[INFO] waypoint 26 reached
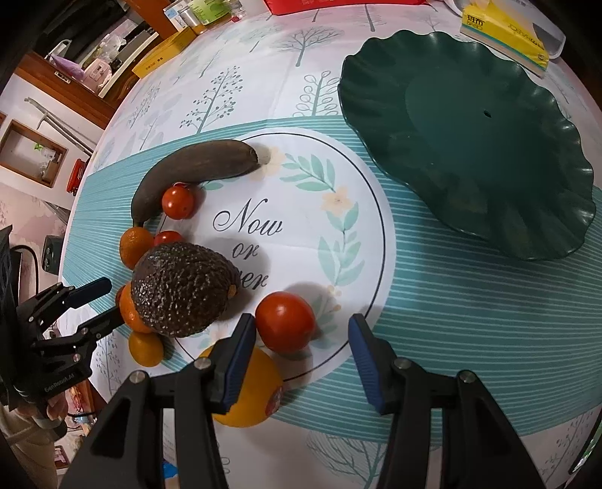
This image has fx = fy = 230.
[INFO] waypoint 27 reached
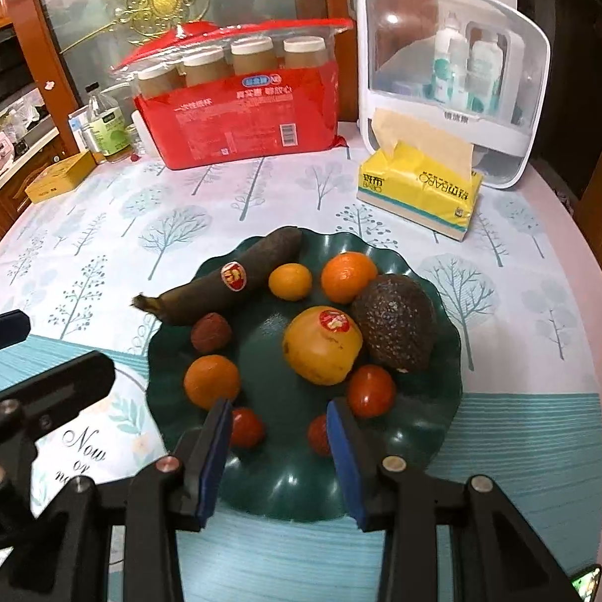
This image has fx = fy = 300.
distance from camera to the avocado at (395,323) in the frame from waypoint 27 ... 185 millimeters
